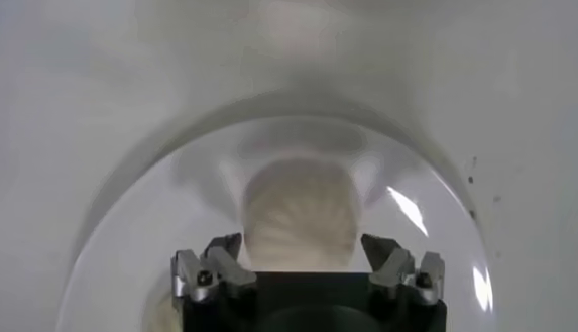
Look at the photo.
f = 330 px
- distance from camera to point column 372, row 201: 25.7 centimeters.
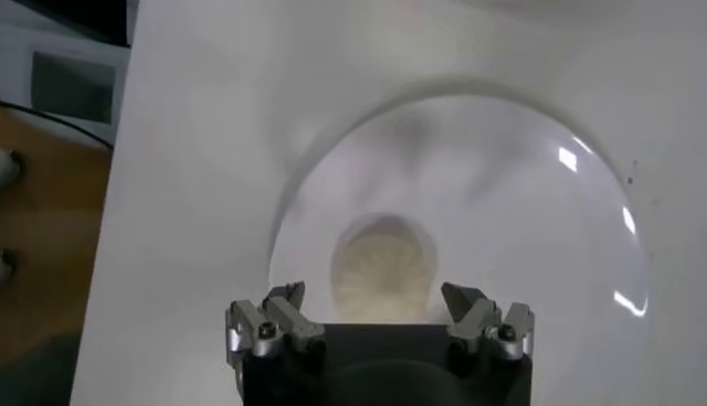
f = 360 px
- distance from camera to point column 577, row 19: 31.8 centimeters.
